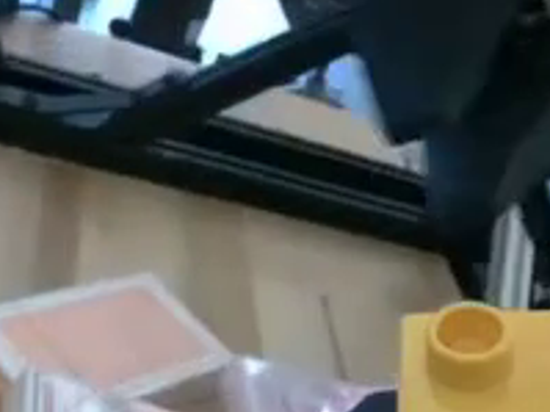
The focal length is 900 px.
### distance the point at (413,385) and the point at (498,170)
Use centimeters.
6.8 cm.

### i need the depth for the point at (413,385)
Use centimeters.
9.4 cm.

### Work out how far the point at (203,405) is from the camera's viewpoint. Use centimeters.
40.0 cm.

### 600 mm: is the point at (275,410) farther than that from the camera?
No.

